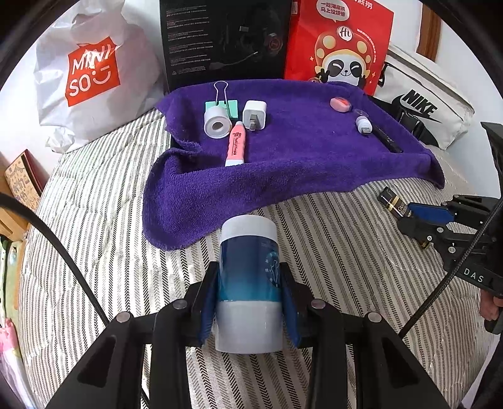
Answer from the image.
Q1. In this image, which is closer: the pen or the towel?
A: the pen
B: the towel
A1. B

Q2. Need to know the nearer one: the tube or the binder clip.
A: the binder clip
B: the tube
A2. B

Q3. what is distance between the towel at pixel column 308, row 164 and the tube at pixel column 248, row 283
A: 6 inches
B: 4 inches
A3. B

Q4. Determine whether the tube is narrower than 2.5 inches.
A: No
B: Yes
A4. B

